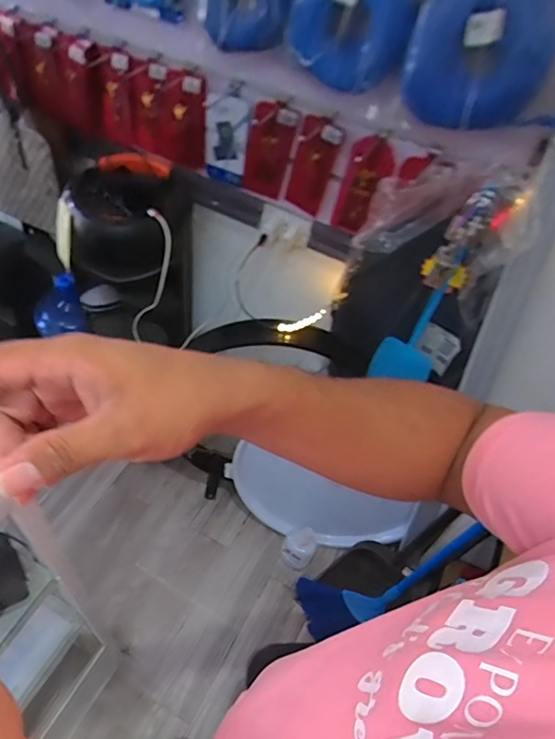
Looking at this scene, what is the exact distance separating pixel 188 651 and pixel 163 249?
1069 mm

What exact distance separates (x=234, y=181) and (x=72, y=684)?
1.12m

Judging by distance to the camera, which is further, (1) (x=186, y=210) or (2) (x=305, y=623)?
(2) (x=305, y=623)

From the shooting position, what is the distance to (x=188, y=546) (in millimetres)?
1451

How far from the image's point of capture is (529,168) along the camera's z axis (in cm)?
92.3

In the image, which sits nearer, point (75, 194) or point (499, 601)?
point (499, 601)

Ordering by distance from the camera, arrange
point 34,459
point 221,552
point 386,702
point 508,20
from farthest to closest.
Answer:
point 221,552
point 508,20
point 386,702
point 34,459

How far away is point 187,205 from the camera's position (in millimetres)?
1083

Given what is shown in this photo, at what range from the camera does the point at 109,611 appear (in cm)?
125.5

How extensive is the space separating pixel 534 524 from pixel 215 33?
0.86 metres

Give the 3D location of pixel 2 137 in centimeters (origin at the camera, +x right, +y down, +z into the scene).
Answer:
(-63.6, -51.8, 114.5)

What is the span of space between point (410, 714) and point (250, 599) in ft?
4.07

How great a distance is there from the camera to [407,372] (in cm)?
114.3

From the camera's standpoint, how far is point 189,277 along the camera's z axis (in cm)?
116.0

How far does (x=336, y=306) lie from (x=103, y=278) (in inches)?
20.09

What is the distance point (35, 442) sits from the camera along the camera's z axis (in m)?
0.21

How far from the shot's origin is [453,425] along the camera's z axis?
0.39m

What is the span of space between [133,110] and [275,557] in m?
1.22

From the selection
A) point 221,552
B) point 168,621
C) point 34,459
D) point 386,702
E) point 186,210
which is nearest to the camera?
point 34,459

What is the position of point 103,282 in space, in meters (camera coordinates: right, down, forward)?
(-0.381, -0.178, 1.051)

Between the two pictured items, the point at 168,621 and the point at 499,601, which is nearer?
the point at 499,601

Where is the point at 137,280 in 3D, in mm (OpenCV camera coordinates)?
(-297, -174, 1023)

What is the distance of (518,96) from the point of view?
2.511 feet
